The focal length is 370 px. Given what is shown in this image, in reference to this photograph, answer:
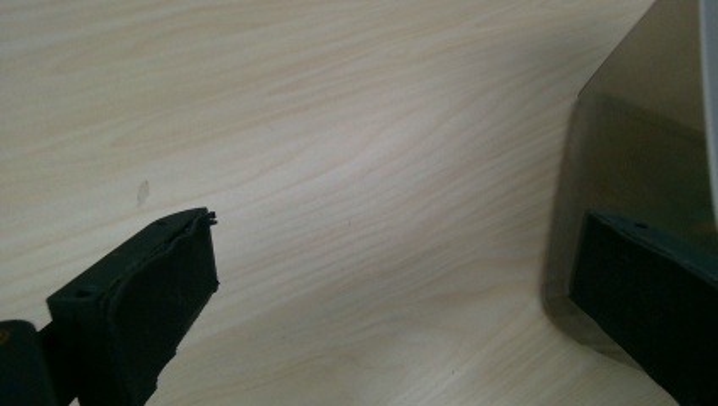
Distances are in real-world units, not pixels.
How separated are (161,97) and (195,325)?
152 mm

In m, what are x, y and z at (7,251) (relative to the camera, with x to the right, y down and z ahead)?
(-0.181, 0.025, 0.188)

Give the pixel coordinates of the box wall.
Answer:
(644,142)

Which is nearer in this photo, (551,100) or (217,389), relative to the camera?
(217,389)

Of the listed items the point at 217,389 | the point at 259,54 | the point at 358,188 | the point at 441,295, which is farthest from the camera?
the point at 259,54

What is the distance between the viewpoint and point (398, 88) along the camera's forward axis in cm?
27.2

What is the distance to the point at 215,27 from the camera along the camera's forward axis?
27.4 cm

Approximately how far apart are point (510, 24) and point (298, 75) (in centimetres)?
19.2

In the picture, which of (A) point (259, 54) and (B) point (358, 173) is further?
(A) point (259, 54)

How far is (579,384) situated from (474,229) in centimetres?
10.3

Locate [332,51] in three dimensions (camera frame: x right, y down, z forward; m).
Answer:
(-0.020, -0.116, 0.279)

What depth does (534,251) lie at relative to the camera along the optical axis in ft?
0.76

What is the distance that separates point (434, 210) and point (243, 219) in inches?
4.60

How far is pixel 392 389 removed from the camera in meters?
0.19

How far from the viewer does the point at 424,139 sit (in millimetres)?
256

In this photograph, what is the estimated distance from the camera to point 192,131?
23.2 cm

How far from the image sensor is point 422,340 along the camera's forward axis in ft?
0.66

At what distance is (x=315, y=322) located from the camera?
19.8 cm
